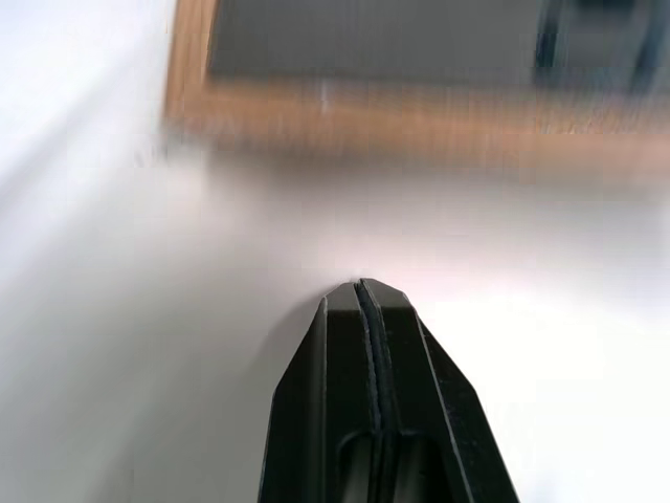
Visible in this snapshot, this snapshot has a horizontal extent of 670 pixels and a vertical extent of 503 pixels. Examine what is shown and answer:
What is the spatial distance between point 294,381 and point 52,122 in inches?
4.18

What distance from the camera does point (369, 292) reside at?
0.08m

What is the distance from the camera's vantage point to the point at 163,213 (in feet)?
0.36

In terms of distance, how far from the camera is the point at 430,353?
6.8cm

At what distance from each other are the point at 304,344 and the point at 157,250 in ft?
0.19

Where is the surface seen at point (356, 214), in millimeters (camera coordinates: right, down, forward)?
(7, -9, 105)

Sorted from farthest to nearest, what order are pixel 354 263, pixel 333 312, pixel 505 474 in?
pixel 354 263
pixel 333 312
pixel 505 474

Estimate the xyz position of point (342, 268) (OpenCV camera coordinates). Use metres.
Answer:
(0.003, 0.004, 0.104)

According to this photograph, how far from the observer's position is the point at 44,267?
10.6 centimetres

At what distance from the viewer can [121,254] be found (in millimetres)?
108

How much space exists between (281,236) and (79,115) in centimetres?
6.9

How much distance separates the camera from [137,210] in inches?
4.33

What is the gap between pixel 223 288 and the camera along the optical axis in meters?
0.10

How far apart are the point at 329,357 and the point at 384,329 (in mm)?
12

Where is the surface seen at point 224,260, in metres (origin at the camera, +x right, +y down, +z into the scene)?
(-0.027, 0.002, 0.107)

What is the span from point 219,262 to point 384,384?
0.06 m

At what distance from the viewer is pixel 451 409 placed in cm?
6.0

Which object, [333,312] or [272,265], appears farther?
[272,265]

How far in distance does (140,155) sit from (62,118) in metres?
0.03

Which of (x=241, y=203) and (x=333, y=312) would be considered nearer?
(x=333, y=312)

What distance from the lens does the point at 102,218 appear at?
11.0 cm

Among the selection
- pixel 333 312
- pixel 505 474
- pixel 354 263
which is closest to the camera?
pixel 505 474
